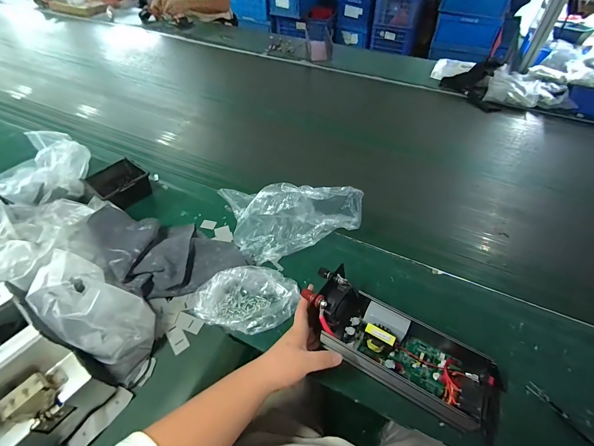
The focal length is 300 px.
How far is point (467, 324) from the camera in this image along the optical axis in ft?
1.823

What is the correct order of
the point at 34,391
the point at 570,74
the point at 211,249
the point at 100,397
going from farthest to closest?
the point at 570,74 > the point at 211,249 > the point at 100,397 > the point at 34,391

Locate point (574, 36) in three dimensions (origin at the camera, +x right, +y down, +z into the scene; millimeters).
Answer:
(1121, -752, 1123)

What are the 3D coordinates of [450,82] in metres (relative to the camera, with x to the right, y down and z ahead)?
(0.629, -0.575, 1.175)

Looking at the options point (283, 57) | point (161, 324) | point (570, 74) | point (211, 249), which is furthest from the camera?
point (283, 57)

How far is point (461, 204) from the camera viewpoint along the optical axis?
1.178 meters

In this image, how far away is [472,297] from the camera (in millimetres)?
565

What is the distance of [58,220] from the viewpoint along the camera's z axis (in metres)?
0.586

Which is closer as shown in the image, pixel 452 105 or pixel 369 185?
pixel 452 105

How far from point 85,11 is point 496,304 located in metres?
2.690

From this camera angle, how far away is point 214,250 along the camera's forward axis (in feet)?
2.095

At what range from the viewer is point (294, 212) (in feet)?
2.276

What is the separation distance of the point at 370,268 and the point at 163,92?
1.439m

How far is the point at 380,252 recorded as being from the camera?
627 mm

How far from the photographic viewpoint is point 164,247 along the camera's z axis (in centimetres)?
61.3

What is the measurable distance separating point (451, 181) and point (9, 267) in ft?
4.419

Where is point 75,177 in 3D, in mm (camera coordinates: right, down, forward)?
(-532, -109, 748)

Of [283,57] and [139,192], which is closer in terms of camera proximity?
[139,192]

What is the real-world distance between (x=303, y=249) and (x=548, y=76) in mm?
1192

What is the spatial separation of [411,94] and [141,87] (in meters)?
1.255

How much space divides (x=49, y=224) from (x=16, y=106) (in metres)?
1.057

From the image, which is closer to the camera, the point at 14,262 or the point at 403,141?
the point at 14,262

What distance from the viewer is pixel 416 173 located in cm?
135.5
